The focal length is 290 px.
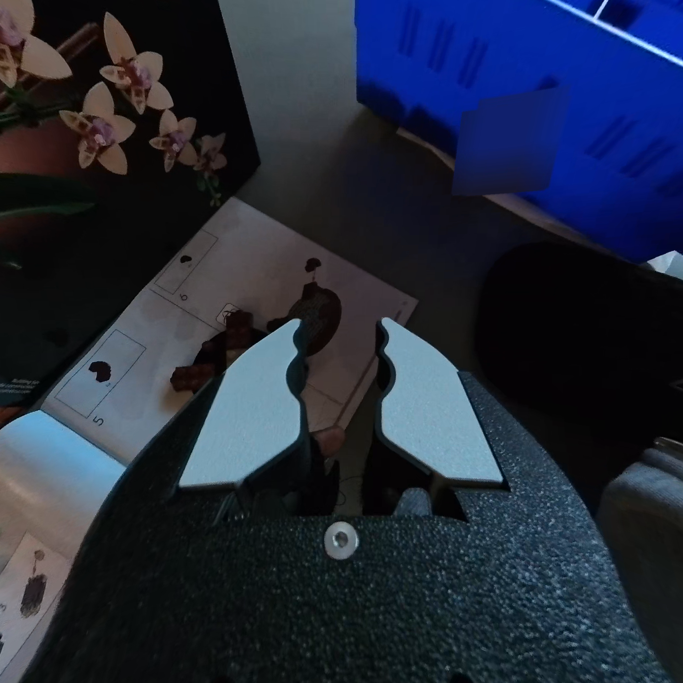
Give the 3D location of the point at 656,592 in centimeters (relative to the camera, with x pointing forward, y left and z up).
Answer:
(16.3, -17.9, -14.3)

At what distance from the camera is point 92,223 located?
0.151 metres

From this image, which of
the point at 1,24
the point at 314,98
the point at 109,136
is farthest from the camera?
the point at 314,98

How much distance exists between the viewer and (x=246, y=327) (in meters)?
0.196

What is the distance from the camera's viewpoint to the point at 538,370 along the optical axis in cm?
19.6

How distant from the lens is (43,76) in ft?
0.349

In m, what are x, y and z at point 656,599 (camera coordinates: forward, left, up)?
(0.163, -0.179, -0.147)

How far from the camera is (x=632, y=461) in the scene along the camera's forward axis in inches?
7.76

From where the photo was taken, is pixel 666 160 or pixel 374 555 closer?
pixel 374 555

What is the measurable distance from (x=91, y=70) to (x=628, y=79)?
24.6 cm

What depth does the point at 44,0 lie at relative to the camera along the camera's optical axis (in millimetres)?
97

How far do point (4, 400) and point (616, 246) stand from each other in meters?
0.422

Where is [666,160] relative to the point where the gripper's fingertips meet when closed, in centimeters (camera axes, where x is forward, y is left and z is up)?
(1.4, -18.0, 9.1)

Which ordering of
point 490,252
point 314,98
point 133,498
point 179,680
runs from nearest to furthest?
1. point 179,680
2. point 133,498
3. point 490,252
4. point 314,98

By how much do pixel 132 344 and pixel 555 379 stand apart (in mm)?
290

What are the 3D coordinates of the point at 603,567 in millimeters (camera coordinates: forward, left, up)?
(49, -45, -39)

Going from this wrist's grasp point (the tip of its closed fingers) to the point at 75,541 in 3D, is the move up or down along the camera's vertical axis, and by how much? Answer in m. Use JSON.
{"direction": "down", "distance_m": 0.123}

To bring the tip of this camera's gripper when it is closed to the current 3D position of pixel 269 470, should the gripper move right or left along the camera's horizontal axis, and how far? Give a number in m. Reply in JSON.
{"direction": "left", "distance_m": 0.017}

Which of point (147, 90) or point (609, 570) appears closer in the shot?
point (609, 570)

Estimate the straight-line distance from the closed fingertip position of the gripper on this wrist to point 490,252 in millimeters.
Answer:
159

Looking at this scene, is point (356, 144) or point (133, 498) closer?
point (133, 498)

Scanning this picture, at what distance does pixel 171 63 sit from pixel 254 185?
9.6cm

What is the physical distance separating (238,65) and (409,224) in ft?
0.718

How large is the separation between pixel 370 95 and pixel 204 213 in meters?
0.168

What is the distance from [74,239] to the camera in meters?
0.149

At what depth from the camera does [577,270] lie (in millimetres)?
213

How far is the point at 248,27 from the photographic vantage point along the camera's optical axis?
27.3 centimetres
